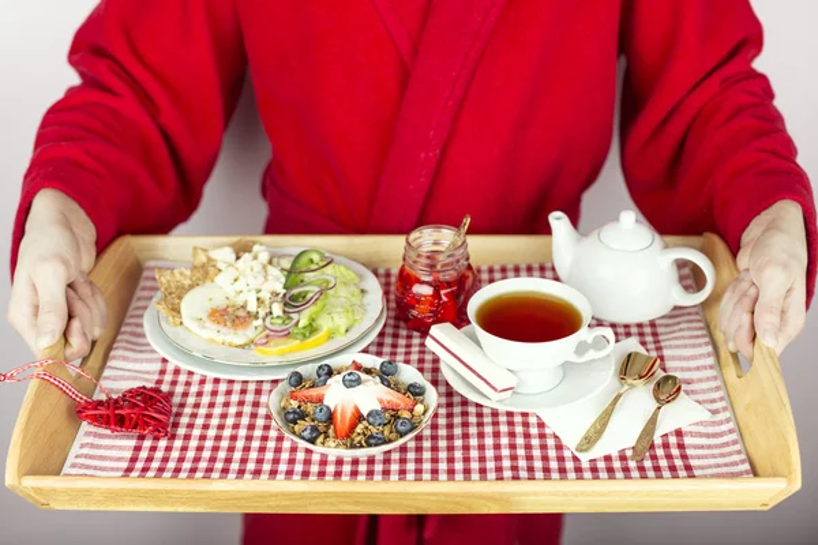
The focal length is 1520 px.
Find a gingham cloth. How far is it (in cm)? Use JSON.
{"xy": [434, 455], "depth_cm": 105.2}
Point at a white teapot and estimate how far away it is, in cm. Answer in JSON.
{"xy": [625, 269], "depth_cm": 114.9}
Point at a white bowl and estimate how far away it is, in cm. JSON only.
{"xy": [364, 361], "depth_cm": 110.4}
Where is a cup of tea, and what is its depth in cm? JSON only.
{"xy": [536, 329], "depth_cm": 110.6}
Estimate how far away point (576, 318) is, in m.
1.106
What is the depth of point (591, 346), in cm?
112.3
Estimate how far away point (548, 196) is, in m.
1.342
